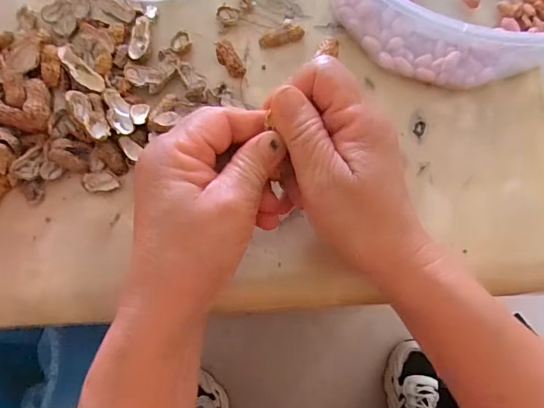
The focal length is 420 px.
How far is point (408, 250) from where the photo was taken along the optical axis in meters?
0.200

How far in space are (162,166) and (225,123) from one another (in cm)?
4.0

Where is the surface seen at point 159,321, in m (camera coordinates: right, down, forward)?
(-0.051, 0.054, 0.193)

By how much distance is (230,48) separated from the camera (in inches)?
11.72

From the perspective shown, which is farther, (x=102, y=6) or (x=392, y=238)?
(x=102, y=6)

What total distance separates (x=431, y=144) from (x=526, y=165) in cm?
6.4

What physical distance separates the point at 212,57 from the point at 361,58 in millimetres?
107

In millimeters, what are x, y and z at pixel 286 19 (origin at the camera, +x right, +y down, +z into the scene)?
(11, -137, 316)

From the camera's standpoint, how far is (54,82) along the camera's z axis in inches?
11.50

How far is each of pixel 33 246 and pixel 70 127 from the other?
8.1cm

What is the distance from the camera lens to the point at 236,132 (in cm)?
22.0

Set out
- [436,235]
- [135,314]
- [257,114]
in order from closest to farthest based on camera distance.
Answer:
[135,314] → [257,114] → [436,235]

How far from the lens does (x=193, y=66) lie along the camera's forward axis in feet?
0.991

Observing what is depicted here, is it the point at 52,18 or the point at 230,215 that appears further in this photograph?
the point at 52,18

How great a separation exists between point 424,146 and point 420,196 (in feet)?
0.122

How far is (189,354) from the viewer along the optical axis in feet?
0.701

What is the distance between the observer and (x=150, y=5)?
0.319m

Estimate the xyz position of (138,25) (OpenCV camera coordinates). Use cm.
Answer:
(-9.6, -12.8, 31.0)

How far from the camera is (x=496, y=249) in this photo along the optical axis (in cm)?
26.6

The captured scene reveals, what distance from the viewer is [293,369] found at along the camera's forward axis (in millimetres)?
744

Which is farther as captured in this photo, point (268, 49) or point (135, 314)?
point (268, 49)

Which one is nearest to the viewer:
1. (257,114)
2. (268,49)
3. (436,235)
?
(257,114)

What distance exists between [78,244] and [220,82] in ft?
0.477
